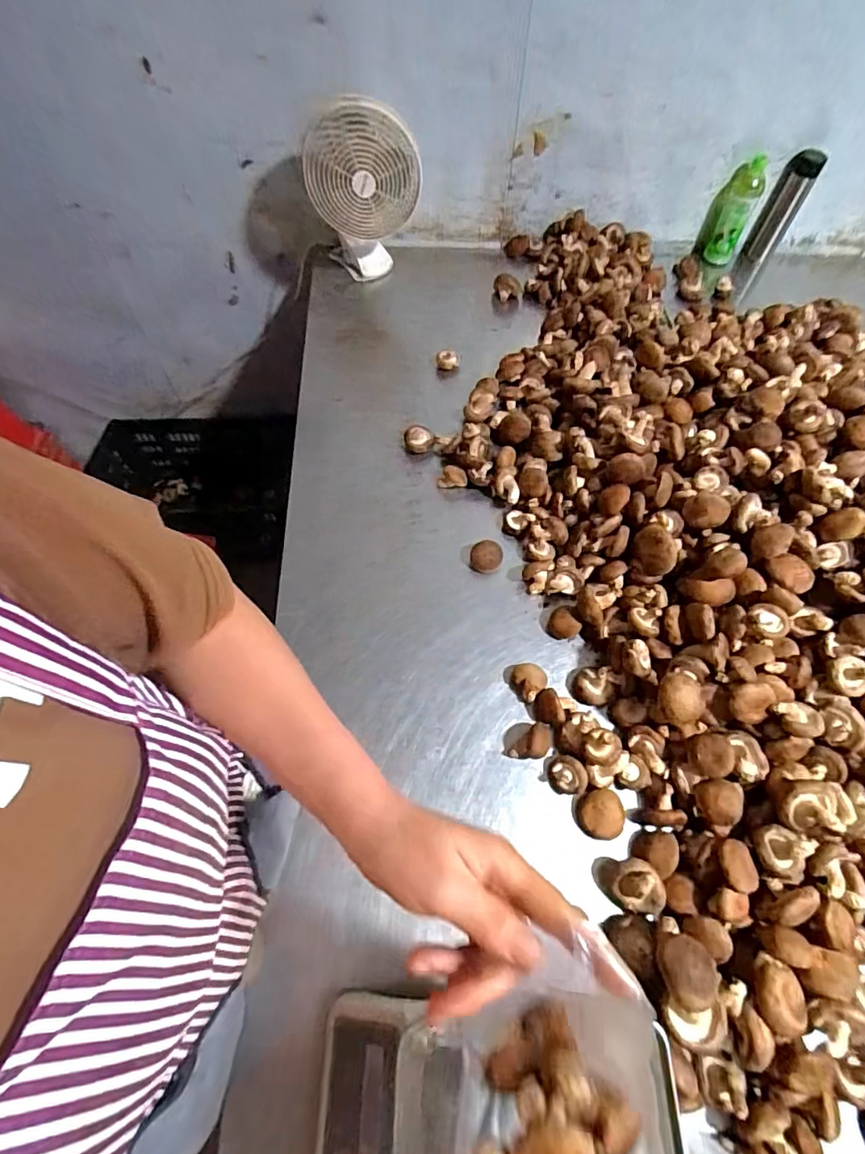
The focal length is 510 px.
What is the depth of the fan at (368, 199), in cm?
100.1
